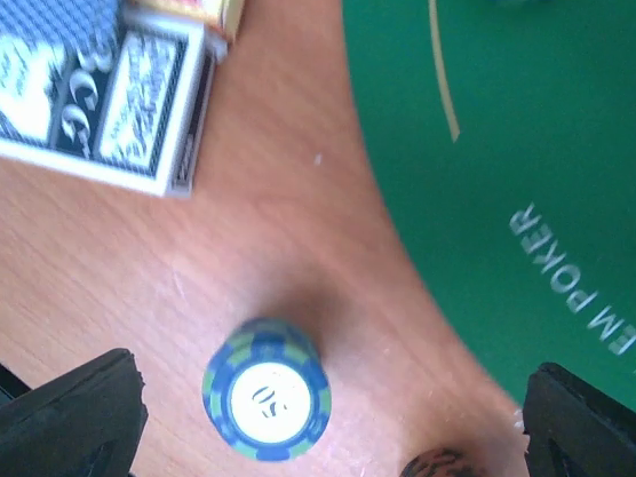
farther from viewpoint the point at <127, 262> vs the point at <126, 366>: point at <127, 262>
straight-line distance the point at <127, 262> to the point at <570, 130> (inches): 7
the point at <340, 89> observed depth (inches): 7
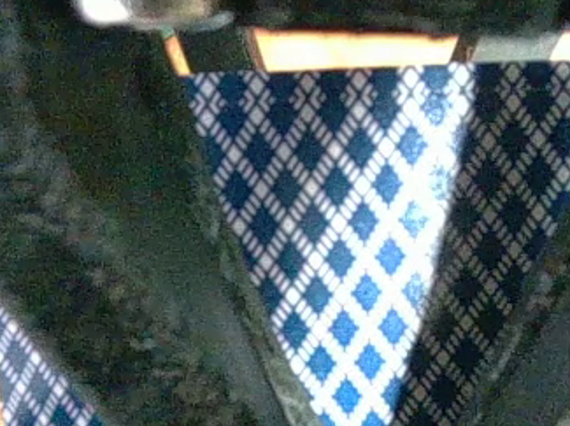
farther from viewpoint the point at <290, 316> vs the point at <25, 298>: point at <290, 316>
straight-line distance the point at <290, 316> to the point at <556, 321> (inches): 1
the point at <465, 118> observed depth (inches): 2
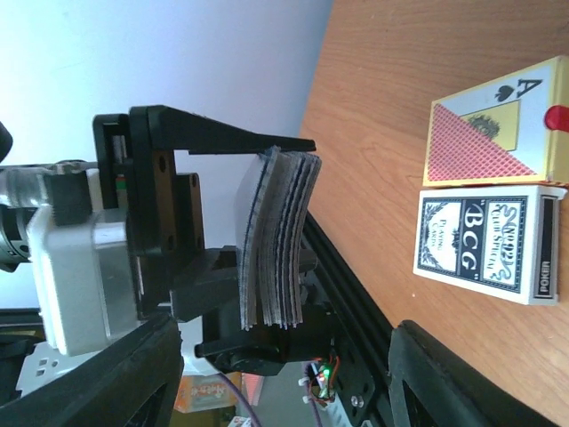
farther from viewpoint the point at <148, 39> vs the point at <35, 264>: point at <148, 39>
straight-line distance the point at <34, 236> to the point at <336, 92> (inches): 16
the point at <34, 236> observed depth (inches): 4
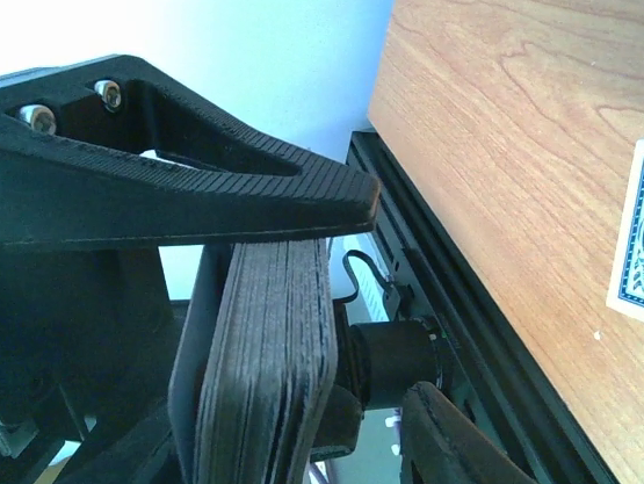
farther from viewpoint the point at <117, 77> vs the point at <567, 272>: point at <567, 272>
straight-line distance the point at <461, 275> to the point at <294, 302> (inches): 11
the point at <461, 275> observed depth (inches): 13
